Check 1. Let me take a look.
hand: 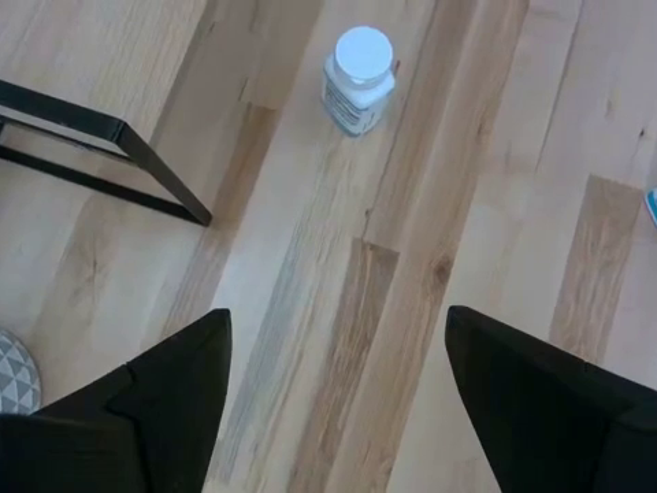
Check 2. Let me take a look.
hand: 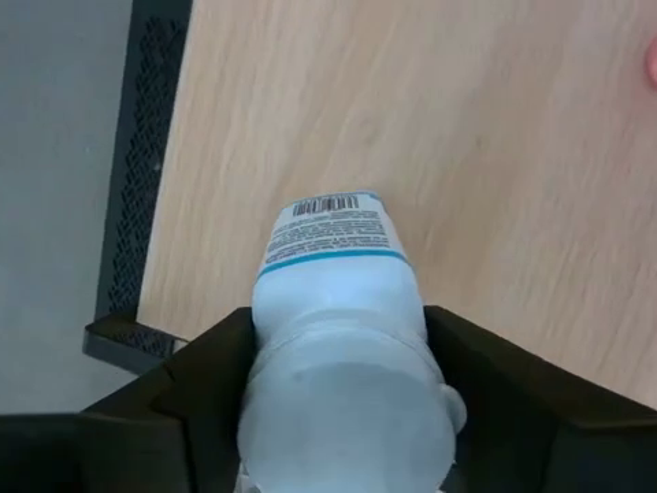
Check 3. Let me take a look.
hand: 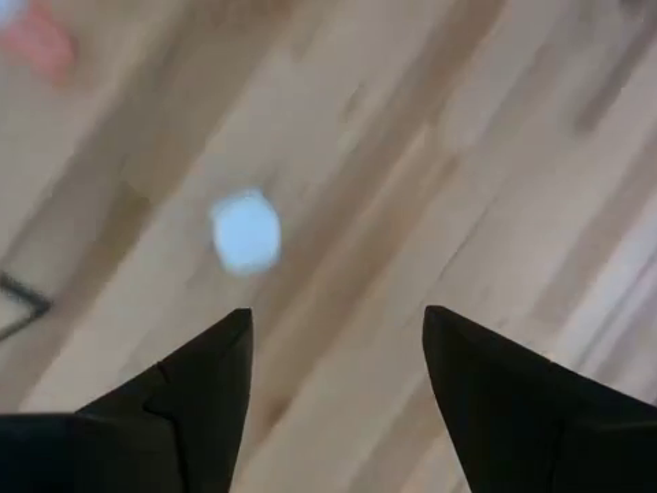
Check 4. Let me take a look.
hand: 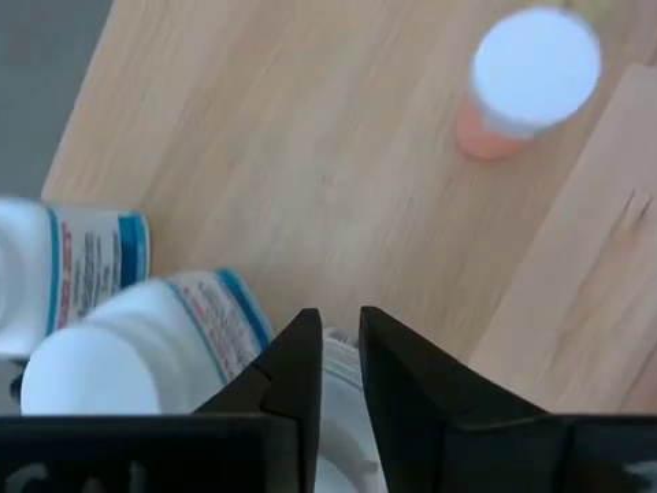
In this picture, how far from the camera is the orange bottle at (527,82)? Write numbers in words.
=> ten centimetres
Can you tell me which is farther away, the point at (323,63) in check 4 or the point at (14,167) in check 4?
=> the point at (14,167) in check 4
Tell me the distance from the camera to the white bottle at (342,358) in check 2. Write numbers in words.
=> seven centimetres
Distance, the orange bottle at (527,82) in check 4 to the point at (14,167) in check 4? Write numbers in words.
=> one hundred fifty centimetres
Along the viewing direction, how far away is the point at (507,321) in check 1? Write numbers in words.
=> thirty-six centimetres
